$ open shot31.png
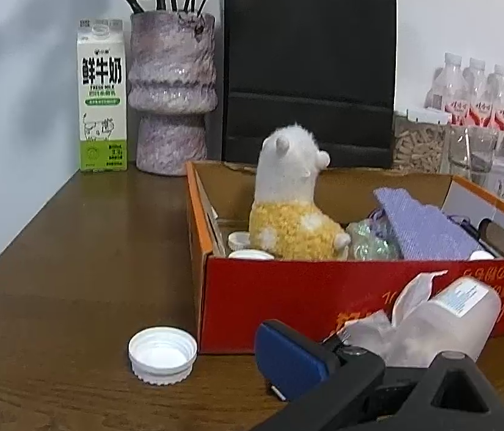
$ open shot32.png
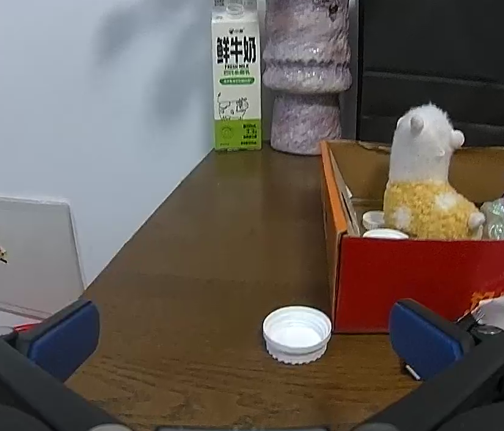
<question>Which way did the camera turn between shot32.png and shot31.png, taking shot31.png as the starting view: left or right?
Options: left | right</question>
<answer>left</answer>
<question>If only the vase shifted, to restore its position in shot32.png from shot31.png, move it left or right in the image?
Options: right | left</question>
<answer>right</answer>
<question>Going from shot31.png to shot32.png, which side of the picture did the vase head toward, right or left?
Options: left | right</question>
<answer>right</answer>
